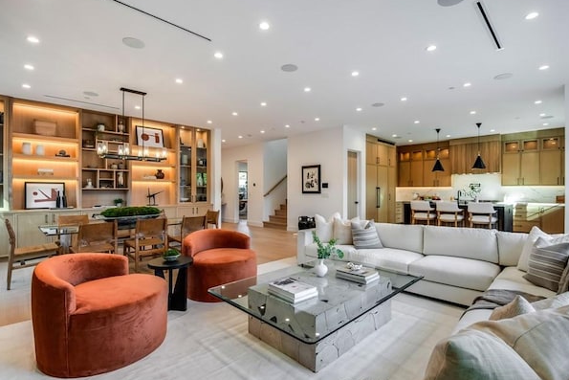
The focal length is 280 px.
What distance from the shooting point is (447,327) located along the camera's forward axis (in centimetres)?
263

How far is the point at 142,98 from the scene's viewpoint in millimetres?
5380

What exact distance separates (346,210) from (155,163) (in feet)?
17.1

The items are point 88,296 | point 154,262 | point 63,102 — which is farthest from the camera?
point 63,102

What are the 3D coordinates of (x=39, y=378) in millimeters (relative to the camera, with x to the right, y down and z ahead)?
(-1680, 1292, 1939)

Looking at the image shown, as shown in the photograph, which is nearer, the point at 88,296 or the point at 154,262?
the point at 88,296

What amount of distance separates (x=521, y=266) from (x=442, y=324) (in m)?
1.09

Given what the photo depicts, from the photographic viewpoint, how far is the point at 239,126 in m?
7.80

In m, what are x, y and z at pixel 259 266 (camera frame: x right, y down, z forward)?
(-0.41, 1.25, 4.65)

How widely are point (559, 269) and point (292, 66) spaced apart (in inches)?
142

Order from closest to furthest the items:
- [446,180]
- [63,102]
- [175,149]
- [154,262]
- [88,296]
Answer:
[88,296], [154,262], [63,102], [175,149], [446,180]

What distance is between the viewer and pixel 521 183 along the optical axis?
8.49 metres

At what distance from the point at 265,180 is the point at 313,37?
716 centimetres

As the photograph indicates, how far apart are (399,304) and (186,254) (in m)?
2.50

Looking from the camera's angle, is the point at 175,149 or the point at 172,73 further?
the point at 175,149

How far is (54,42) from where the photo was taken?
3.30 m

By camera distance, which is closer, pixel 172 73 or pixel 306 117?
pixel 172 73

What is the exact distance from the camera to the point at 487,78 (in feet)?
14.4

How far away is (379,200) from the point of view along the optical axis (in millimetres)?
9236

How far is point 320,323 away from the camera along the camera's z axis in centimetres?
194

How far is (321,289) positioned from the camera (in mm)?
2467

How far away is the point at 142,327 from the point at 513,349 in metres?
2.27

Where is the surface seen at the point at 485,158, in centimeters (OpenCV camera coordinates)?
(632, -99, 898)
